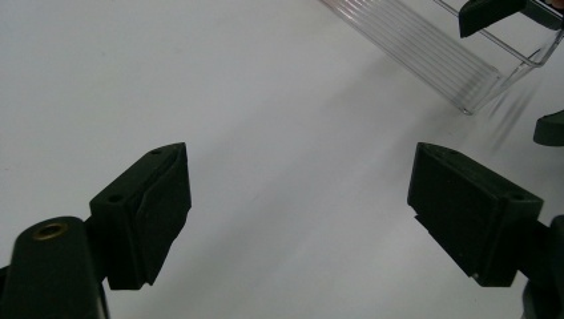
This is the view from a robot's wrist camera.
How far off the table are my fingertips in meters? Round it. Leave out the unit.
0.11
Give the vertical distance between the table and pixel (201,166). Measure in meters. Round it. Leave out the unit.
0.00
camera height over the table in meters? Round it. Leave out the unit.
0.21
